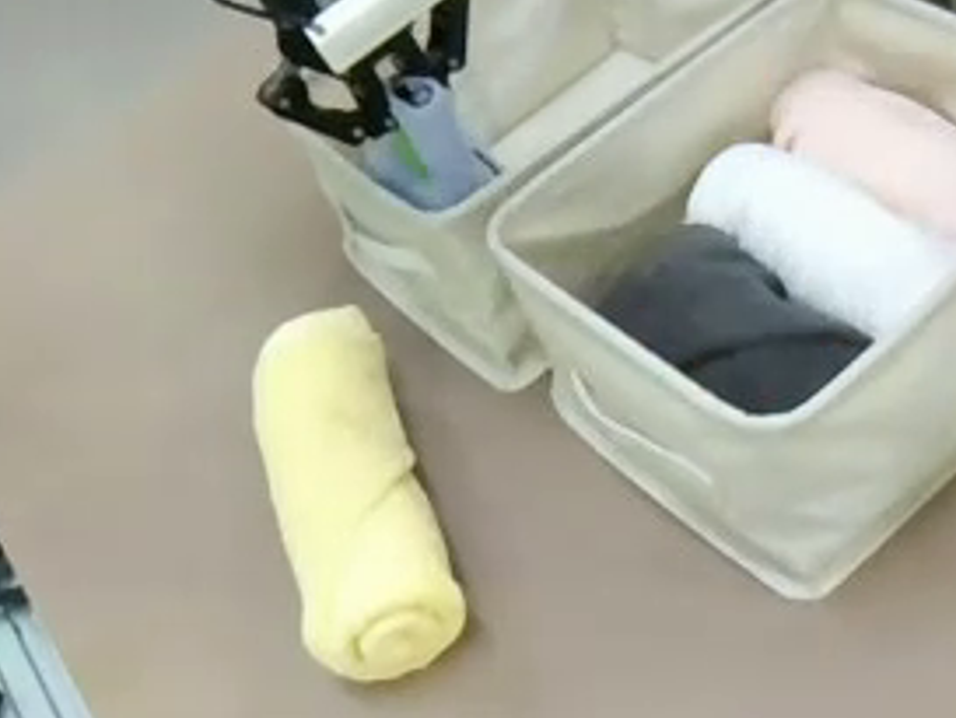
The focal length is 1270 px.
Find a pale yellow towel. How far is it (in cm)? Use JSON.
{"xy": [383, 604], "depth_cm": 62.6}
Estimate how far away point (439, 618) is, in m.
0.636
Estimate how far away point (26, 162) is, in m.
2.904
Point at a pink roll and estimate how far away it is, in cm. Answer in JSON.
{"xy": [891, 145], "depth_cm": 66.5}
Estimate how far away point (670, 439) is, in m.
0.603
